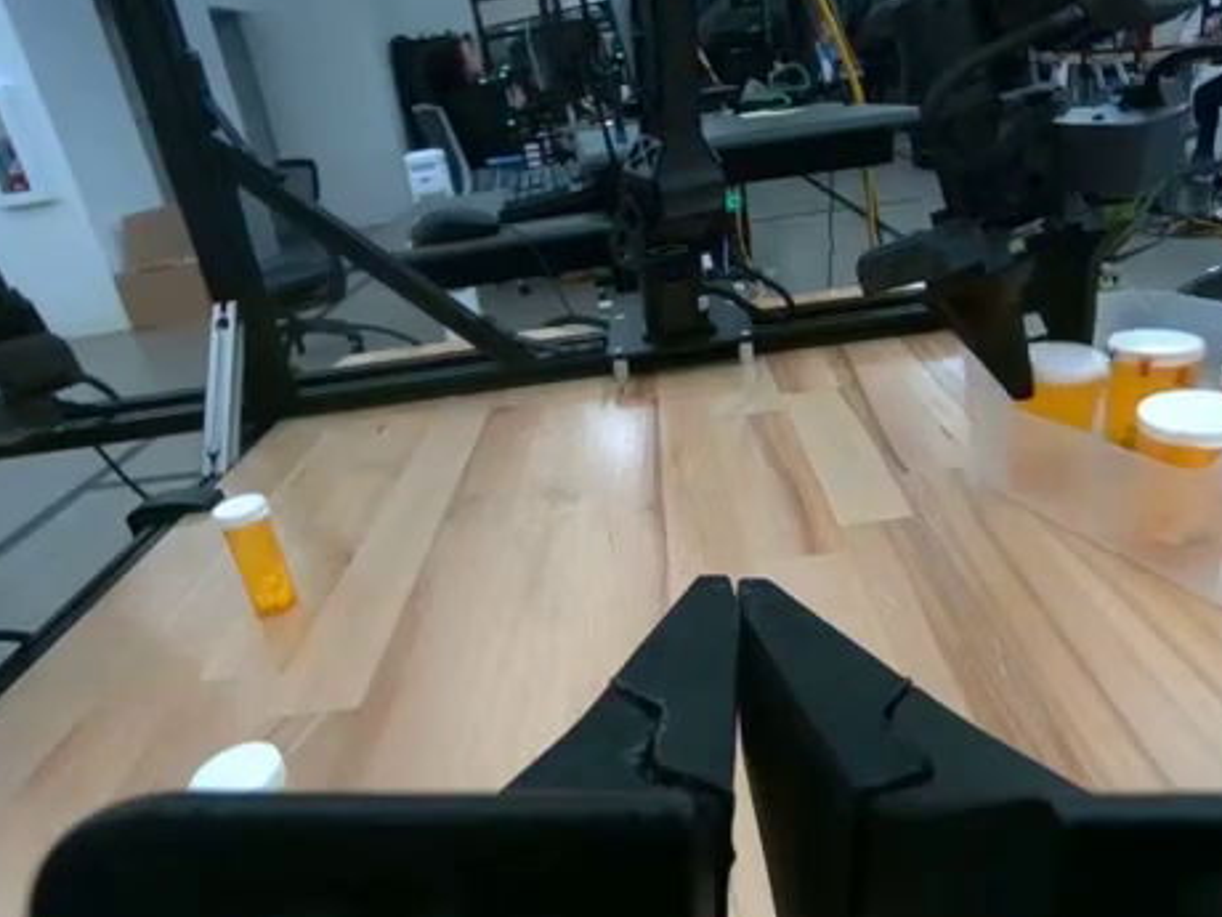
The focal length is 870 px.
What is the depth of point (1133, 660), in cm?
32.8
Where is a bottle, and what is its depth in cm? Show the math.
Pixel: (245, 511)
Edges: (235, 499), (285, 610)
Span in the image = sqrt((285 - 235)^2 + (610 - 499)^2) = 122 px
True span: about 6.3 cm
Depth = focal length * true span / span in the image = 870 * 6.3 / 122 = 44.9 cm
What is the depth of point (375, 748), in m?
0.334
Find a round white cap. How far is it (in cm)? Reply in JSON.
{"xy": [256, 764], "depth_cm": 26.4}
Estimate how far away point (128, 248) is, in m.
4.612
